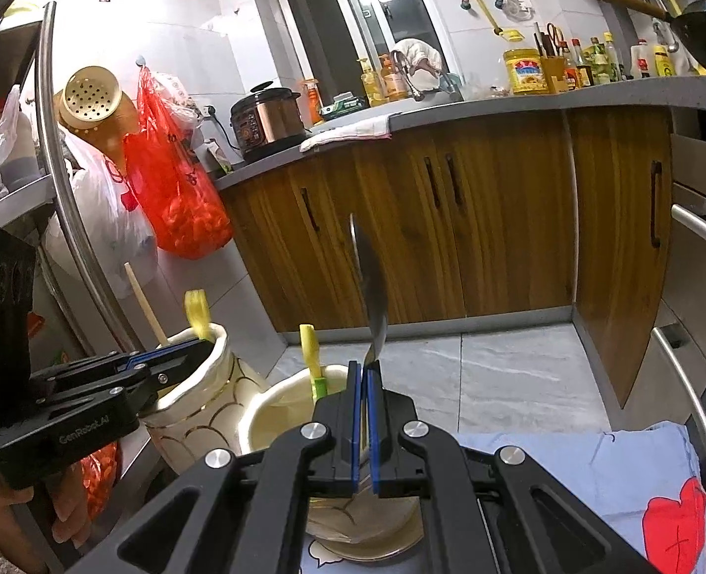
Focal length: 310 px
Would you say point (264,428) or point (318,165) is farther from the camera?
Probably point (318,165).
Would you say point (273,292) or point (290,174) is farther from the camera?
Probably point (273,292).
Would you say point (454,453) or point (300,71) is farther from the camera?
Probably point (300,71).
